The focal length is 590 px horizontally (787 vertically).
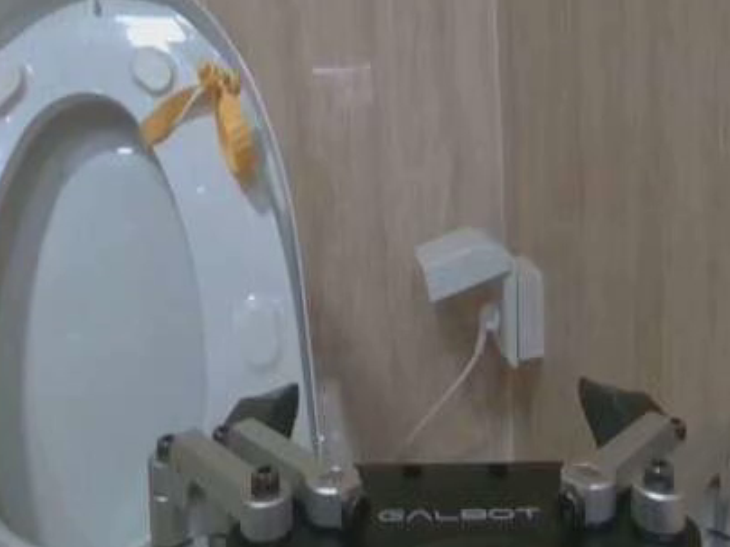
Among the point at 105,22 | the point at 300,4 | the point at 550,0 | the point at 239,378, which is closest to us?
the point at 239,378

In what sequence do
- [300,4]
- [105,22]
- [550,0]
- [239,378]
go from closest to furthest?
[239,378], [105,22], [550,0], [300,4]

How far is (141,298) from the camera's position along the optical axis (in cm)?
54.6

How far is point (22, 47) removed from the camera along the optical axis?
20.70 inches

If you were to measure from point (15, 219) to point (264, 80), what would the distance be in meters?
0.33

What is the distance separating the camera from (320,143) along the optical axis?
0.77m

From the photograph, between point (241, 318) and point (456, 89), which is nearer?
point (241, 318)

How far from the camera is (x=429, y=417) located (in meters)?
0.79

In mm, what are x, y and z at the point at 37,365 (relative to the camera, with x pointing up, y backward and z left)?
(-59, -537, 285)

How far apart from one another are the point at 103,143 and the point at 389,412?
435 mm

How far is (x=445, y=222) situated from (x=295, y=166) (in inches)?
8.18

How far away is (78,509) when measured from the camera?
0.53 m

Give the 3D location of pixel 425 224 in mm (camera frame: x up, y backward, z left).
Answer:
(51, -778, -84)

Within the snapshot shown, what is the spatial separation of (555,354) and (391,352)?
220mm

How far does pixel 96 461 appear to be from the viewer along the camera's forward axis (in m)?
0.54

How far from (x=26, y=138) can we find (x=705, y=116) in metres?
0.54

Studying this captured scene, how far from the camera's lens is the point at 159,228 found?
546mm

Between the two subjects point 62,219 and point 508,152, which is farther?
point 508,152

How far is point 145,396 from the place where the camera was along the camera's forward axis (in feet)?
1.79

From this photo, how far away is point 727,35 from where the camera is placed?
1.103 ft

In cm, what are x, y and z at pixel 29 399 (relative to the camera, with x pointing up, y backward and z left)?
(-8.1, -53.3, 28.8)

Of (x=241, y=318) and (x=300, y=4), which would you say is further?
(x=300, y=4)

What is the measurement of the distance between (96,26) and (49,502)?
0.32 metres
